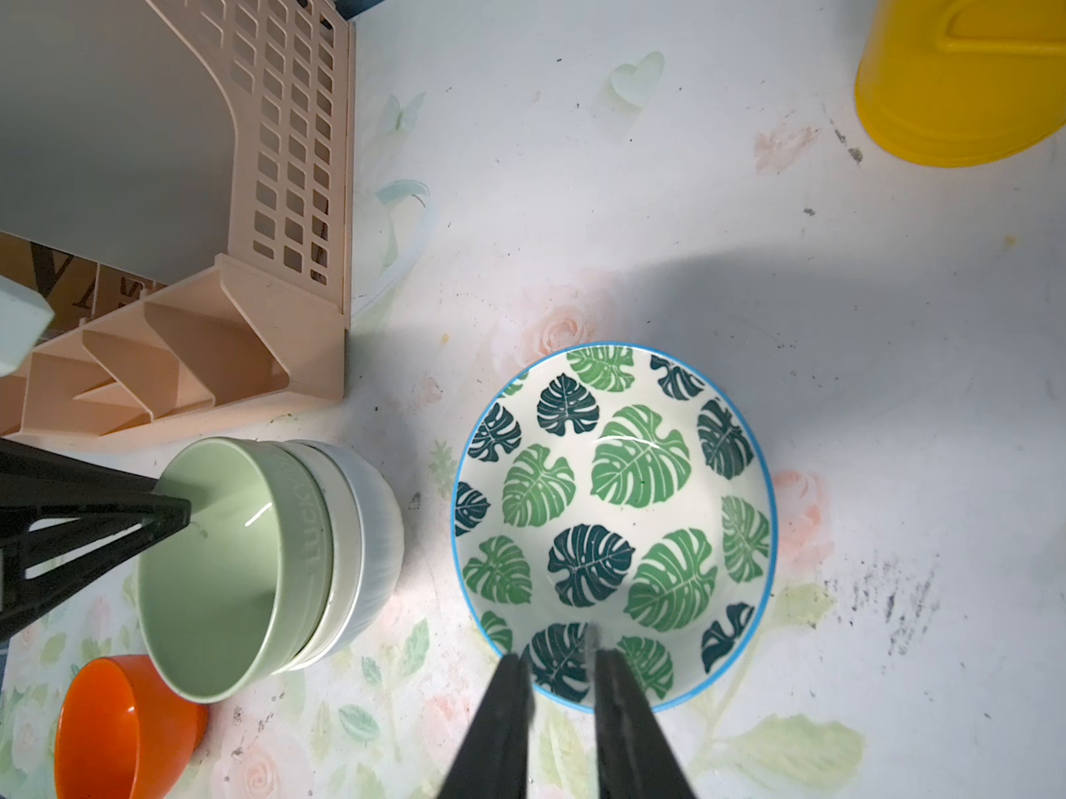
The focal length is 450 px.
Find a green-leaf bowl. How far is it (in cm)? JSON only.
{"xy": [616, 513], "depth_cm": 21.1}
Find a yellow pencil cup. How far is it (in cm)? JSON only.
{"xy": [969, 82], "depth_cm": 17.3}
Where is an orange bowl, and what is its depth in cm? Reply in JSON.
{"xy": [111, 727], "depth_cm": 35.1}
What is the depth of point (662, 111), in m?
0.28
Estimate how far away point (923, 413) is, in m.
0.20
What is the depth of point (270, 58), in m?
0.32
